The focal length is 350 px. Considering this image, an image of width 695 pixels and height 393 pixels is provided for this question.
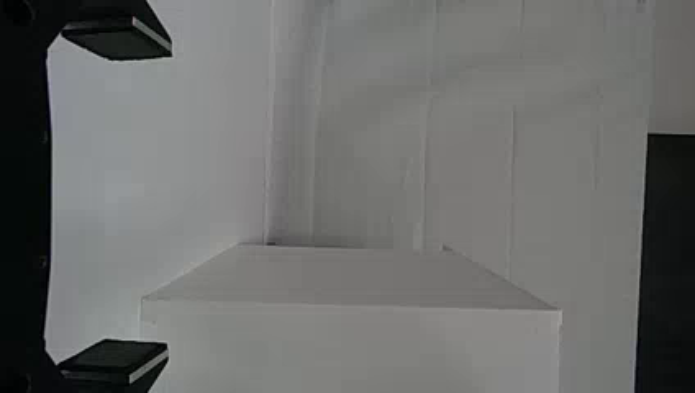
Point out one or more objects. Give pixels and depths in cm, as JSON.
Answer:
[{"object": "box", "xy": [353, 277], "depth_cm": 44.0}]

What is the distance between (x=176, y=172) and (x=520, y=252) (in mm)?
853

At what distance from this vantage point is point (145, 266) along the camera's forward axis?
344 mm

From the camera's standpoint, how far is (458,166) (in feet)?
3.020

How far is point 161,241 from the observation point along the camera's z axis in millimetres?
376

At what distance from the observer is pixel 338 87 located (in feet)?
2.995

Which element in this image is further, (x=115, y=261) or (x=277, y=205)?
(x=277, y=205)

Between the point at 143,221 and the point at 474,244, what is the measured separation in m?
0.796

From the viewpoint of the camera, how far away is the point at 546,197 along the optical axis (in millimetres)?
926

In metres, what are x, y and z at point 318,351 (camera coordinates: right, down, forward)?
(-0.026, 0.145, 0.335)

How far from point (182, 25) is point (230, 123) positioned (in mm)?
191

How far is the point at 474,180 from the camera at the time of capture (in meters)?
0.922

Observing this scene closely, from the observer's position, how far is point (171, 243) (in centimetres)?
39.8

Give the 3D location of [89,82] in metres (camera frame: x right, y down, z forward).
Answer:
(-0.197, -0.089, 0.268)

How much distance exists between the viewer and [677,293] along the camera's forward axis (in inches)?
38.77

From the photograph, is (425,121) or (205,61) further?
(425,121)

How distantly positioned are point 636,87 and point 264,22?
97.7 cm

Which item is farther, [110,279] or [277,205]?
[277,205]
